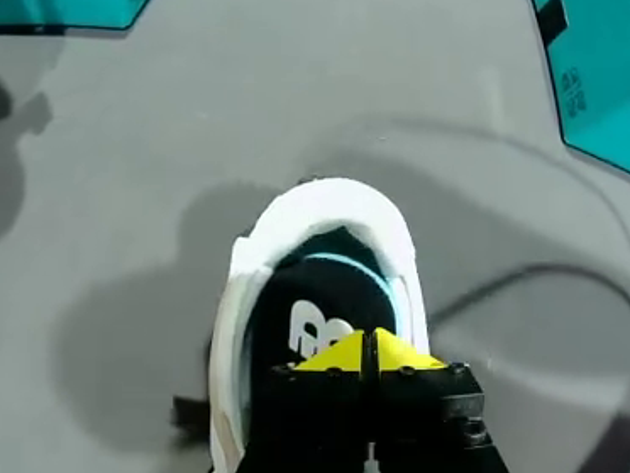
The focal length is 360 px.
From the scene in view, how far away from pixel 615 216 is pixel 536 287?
13.8 cm

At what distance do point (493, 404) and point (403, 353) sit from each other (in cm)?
17.1

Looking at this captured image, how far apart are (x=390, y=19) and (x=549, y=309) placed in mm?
276

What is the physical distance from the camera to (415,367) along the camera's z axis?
0.088 meters

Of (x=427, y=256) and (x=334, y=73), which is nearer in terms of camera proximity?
(x=427, y=256)

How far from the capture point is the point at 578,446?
0.670 feet

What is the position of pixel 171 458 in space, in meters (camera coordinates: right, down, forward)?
(-0.093, 0.137, 0.178)

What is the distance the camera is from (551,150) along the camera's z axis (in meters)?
0.260

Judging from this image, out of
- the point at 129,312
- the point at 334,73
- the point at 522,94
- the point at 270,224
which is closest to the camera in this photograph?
the point at 270,224

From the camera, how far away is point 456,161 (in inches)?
9.58

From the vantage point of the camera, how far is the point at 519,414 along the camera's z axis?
8.17 inches

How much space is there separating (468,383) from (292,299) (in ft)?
0.228

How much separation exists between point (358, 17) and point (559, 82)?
20.7 cm

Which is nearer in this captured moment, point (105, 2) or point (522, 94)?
point (105, 2)

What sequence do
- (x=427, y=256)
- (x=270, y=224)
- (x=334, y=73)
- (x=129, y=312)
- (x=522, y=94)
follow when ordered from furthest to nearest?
(x=522, y=94) → (x=334, y=73) → (x=427, y=256) → (x=129, y=312) → (x=270, y=224)

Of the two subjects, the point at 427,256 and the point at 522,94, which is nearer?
the point at 427,256

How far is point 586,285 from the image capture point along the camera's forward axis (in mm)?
236

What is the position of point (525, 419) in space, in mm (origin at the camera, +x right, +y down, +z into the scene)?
(148, 141, 207)

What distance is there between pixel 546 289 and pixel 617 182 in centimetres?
16.3

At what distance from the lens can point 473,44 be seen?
0.274 meters

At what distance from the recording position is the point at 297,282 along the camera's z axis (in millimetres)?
126

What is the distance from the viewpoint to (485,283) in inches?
8.90

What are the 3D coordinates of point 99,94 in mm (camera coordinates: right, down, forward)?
(-168, -100, 221)
